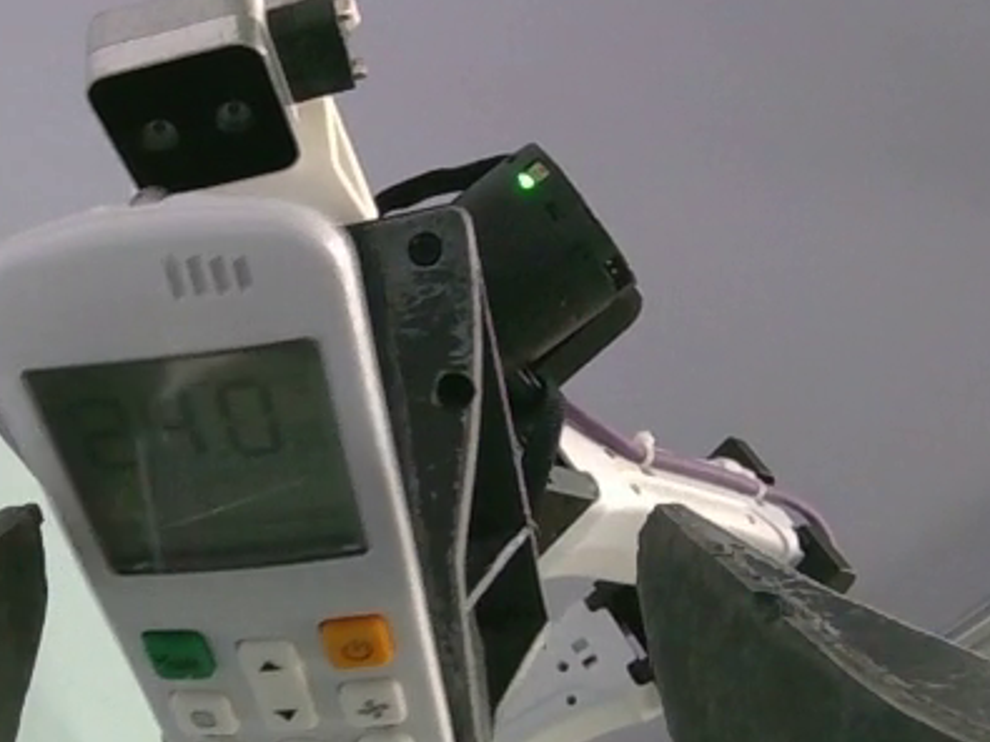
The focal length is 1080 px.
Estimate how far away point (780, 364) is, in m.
0.822
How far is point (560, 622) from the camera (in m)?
0.577
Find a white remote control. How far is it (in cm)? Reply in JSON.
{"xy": [161, 322], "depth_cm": 11.8}
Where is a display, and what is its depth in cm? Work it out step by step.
Position in the image: (199, 442)
Opposite edges: (69, 477), (341, 446)
Size in the image = √((341 - 69)² + (477 - 446)²) = 274 px
Actual size ≈ 3.4 cm
Depth = focal length × actual size / size in the image = 1080 × 3.4 / 274 = 13.4 cm
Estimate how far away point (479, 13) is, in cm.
83.2
